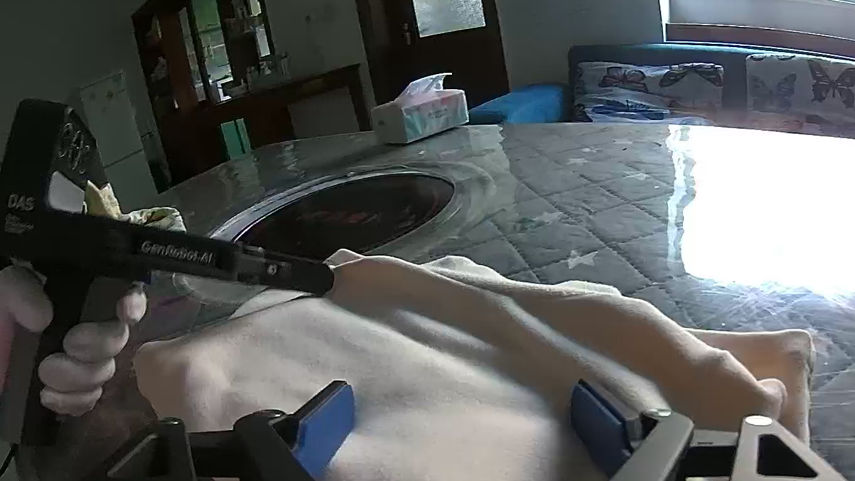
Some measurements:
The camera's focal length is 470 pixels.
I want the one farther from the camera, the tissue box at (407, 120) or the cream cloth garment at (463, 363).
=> That's the tissue box.
